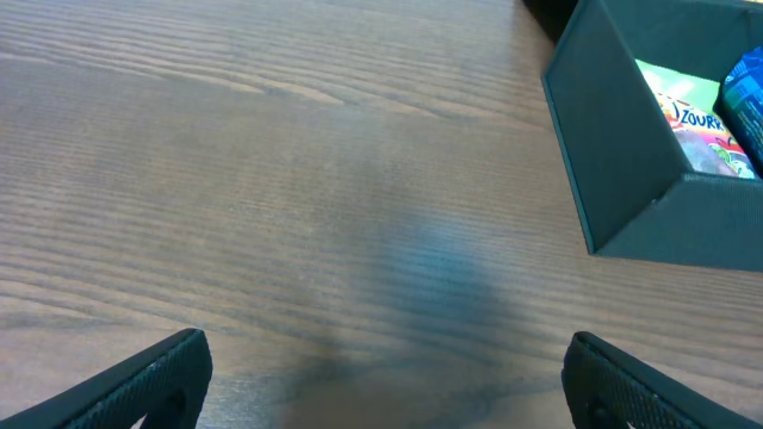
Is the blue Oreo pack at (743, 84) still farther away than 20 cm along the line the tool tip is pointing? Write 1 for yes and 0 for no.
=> 1
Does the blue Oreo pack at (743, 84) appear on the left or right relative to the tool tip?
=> right
